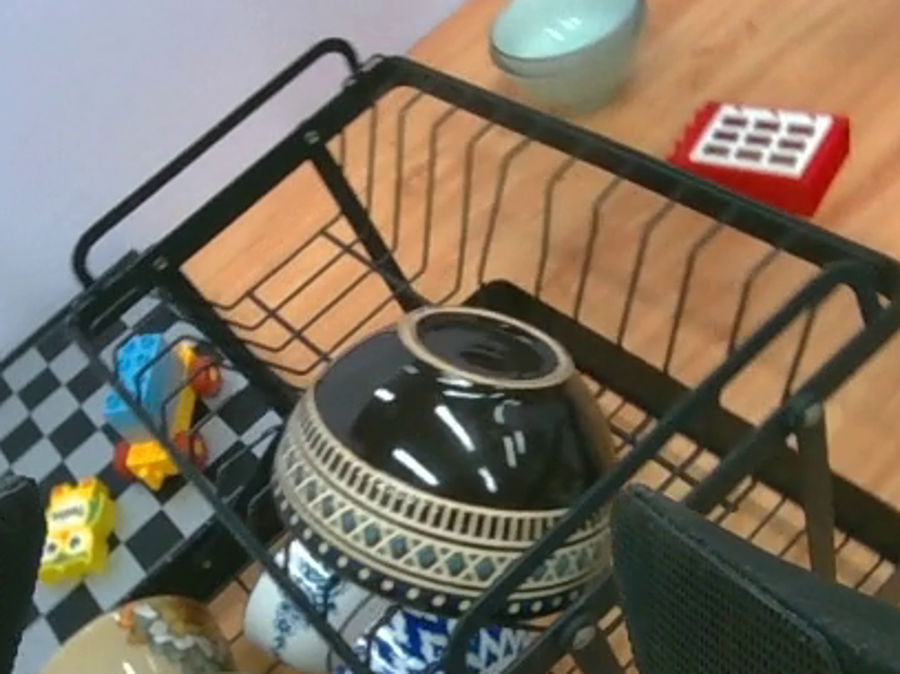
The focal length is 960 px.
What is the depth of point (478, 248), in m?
0.718
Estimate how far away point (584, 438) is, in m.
0.278
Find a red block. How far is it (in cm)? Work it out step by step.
Position in the image: (768, 151)
Opposite edges: (692, 118), (837, 172)
Size in pixels = √((837 - 692)² + (172 - 118)²) = 155 px
Physical size ≈ 10.2 cm
Depth = focal length × physical size / size in pixels = 960 × 10.2 / 155 = 63.2 cm
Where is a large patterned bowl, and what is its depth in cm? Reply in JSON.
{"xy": [443, 449], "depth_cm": 26.3}
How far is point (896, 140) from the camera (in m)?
0.624
